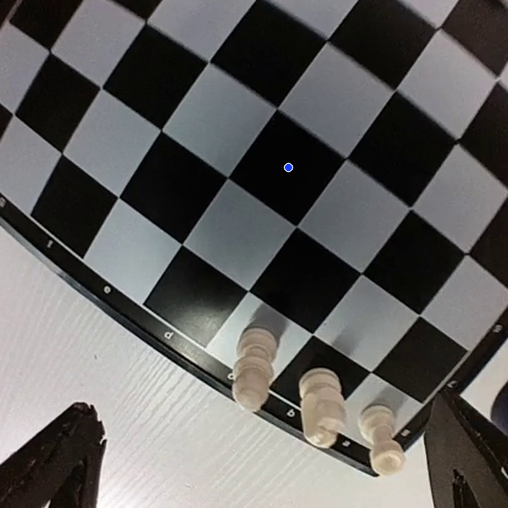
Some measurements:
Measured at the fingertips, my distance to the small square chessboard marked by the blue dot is 93 millimetres.
